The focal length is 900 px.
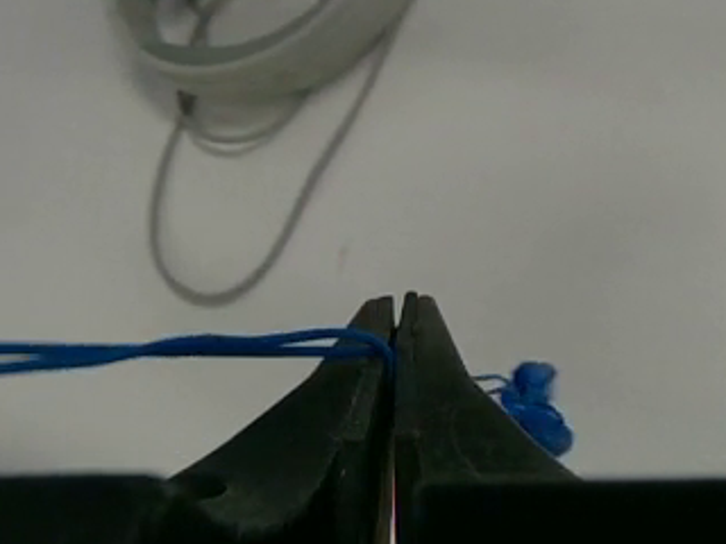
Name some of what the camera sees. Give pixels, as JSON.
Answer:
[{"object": "blue cord", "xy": [66, 357]}]

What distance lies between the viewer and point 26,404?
0.490m

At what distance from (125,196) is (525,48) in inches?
9.23

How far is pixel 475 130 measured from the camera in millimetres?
424

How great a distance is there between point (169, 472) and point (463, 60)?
0.802ft

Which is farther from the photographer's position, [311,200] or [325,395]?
[311,200]

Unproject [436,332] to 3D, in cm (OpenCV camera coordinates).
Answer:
(1.0, 0.8, 12.7)

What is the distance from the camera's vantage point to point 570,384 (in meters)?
0.366

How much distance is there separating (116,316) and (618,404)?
0.265 m

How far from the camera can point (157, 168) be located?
0.502m

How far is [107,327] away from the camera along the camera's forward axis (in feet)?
1.583

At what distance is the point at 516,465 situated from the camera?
8.0 centimetres

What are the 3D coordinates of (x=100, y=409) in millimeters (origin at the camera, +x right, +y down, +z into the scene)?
(-131, 68, 467)

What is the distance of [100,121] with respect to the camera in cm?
53.6

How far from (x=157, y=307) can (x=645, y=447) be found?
0.833 ft

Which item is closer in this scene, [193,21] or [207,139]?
[207,139]

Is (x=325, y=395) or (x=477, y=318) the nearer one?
(x=325, y=395)

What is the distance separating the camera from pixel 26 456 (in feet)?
1.571
